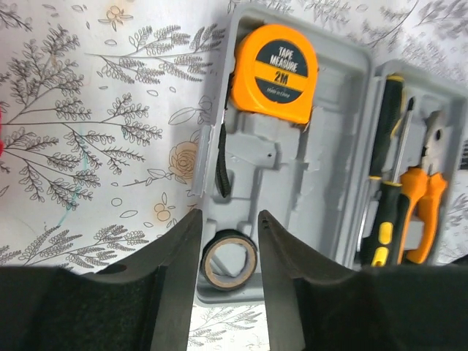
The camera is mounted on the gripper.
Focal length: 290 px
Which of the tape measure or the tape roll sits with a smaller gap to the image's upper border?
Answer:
The tape measure.
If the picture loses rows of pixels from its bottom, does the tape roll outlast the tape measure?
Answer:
No.
